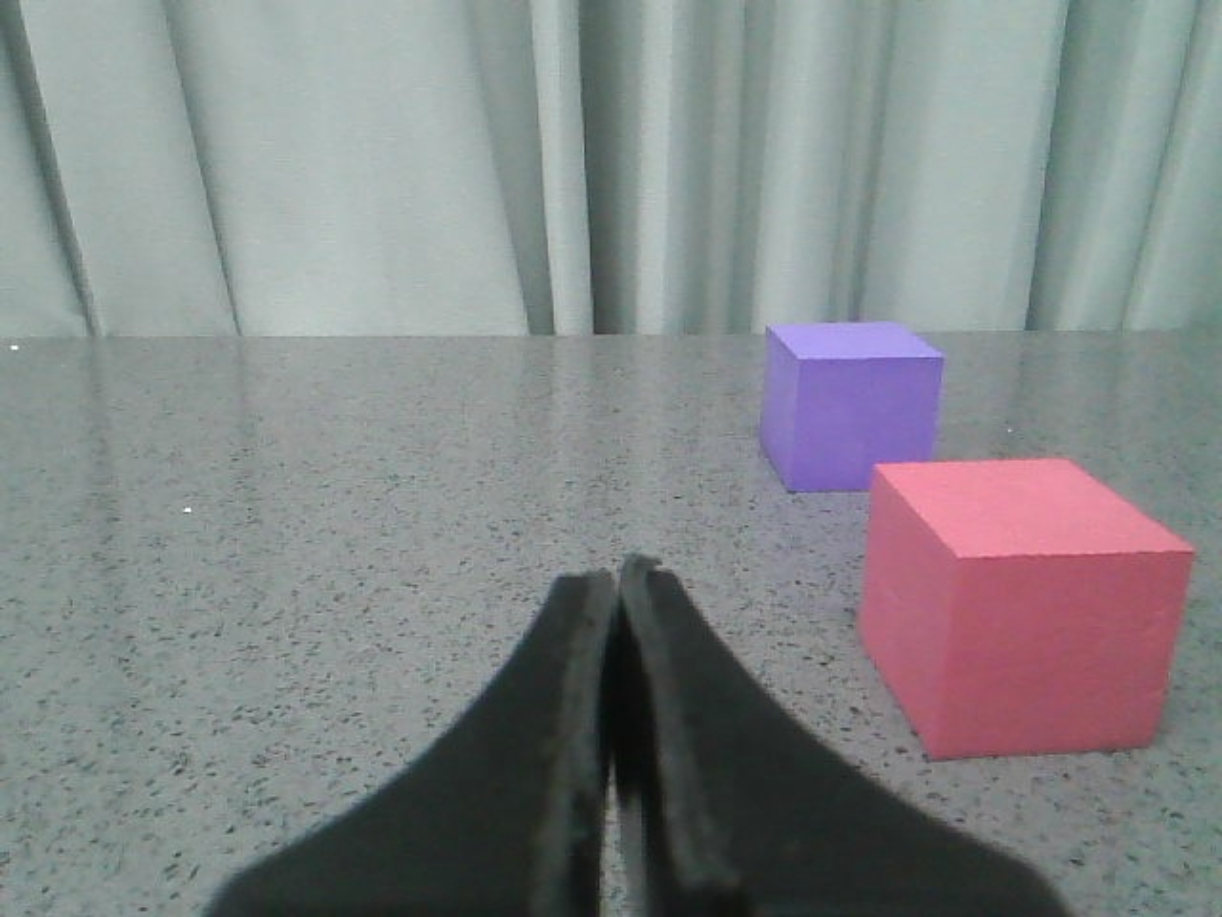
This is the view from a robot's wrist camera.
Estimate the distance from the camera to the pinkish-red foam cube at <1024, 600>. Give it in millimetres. 230
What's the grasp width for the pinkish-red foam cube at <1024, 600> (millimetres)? 86
